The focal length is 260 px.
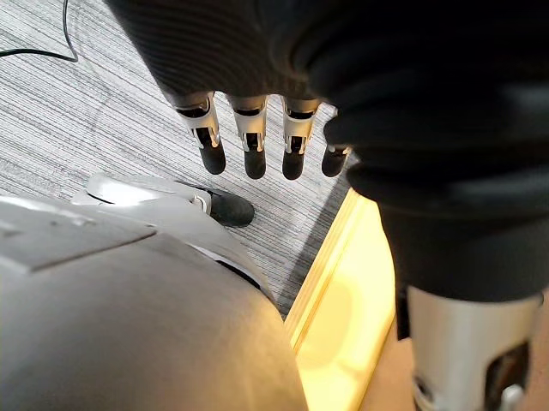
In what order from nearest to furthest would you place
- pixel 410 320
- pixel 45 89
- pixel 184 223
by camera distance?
pixel 410 320
pixel 184 223
pixel 45 89

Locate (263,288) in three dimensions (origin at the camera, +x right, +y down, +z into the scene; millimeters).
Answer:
(-8, 34, 117)

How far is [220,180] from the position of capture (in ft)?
1.84

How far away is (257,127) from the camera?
0.16 m

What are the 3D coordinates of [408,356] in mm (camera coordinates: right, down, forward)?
(178, 200, 364)

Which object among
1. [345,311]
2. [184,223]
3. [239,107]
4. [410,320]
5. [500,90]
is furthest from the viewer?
[345,311]

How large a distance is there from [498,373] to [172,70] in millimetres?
121

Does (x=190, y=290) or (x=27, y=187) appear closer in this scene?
(x=190, y=290)

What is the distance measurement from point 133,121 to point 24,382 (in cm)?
57.9

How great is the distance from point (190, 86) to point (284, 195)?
510 millimetres

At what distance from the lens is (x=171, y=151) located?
535 millimetres

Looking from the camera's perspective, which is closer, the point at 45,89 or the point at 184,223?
the point at 184,223

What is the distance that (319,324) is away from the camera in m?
0.40

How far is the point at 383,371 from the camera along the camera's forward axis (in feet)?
1.27

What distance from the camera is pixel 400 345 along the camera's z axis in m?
0.38

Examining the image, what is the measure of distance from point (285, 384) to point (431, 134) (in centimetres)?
7.4

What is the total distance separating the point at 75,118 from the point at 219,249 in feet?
1.74

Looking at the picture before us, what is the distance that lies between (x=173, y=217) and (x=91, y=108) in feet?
1.50

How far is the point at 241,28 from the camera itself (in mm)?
60

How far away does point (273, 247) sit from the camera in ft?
1.97

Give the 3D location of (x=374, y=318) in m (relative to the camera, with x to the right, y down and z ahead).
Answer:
(0.150, 0.168, 0.419)

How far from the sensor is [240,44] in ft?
0.22

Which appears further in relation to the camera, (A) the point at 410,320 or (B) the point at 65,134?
(B) the point at 65,134
